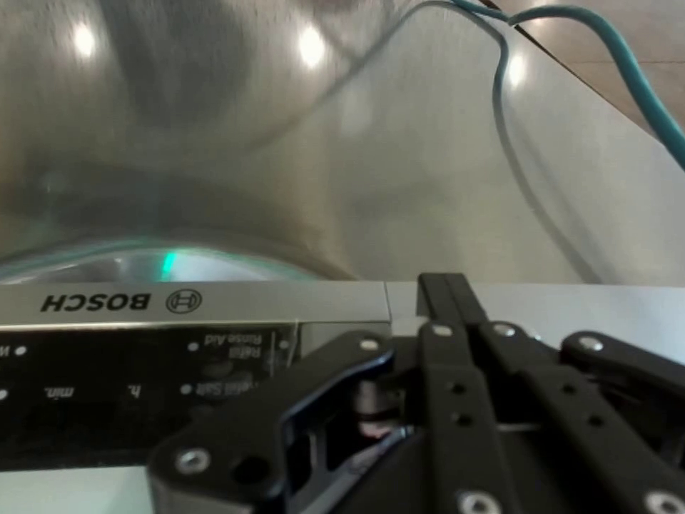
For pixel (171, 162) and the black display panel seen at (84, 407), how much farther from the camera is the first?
around 6.0 in
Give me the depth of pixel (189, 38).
around 19.8 in
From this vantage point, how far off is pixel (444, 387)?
around 3.8 in
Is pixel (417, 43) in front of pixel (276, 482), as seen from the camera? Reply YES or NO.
NO
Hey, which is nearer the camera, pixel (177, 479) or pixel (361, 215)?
pixel (177, 479)
